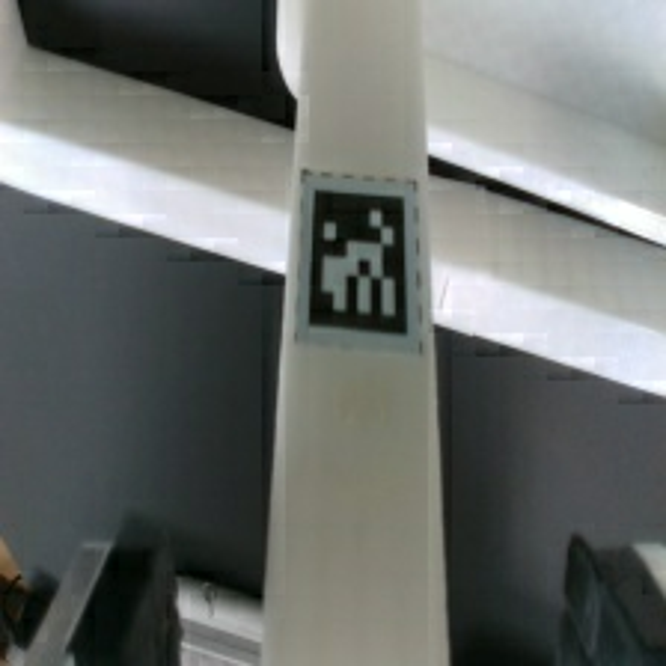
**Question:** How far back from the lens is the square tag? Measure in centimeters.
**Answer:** 10.3 centimetres.

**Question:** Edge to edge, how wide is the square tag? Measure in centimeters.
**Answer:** 2.6 centimetres.

